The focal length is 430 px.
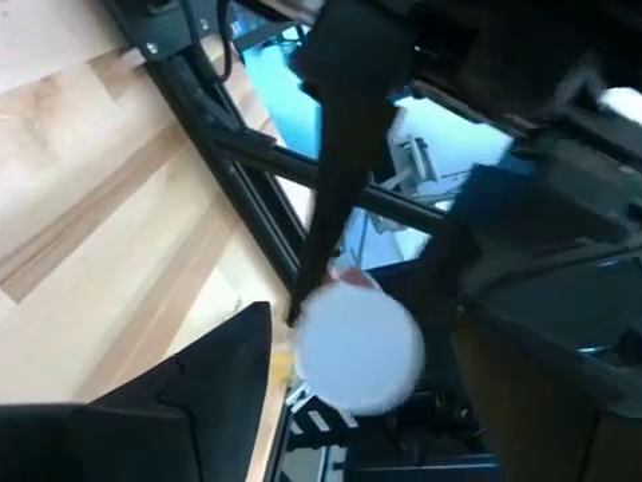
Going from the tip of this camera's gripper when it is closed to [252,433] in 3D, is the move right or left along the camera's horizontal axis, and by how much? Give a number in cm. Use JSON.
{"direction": "left", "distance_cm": 2.4}

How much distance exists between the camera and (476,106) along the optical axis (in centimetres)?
10.8

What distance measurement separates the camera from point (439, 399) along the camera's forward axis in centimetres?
58.8

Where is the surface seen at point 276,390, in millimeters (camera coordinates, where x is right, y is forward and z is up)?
(-42, 402, -139)

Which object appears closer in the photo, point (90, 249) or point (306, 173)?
point (90, 249)

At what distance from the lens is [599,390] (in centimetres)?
6.2

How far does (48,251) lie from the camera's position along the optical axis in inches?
9.37

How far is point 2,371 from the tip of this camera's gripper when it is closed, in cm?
18.8

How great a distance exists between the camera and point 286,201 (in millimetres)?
492

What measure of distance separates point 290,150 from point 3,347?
26.5cm

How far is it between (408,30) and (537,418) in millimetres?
84

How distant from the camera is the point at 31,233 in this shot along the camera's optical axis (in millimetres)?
231

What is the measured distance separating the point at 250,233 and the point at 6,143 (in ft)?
0.775

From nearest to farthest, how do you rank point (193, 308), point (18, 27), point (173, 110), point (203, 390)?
1. point (203, 390)
2. point (18, 27)
3. point (193, 308)
4. point (173, 110)

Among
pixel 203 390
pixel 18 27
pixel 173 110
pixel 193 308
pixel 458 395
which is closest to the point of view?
pixel 203 390

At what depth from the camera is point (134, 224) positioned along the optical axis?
302mm

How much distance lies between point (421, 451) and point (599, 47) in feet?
2.050

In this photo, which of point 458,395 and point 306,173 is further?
point 458,395

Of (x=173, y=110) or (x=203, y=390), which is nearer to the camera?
(x=203, y=390)

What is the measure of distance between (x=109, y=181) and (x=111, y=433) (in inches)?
11.24

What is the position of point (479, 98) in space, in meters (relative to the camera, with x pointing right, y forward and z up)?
(0.038, 0.103, 0.034)

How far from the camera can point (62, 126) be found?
26.9 cm

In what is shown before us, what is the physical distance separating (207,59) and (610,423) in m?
0.422

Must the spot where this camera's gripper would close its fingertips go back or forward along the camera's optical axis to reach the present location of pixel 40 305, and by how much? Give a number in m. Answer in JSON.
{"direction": "forward", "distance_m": 0.116}

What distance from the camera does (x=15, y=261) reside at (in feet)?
0.721

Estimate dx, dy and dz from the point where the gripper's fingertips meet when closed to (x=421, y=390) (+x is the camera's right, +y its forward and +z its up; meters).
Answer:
(0.131, 0.496, -0.190)

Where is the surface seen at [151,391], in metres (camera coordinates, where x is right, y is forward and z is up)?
(-0.024, 0.062, -0.022)
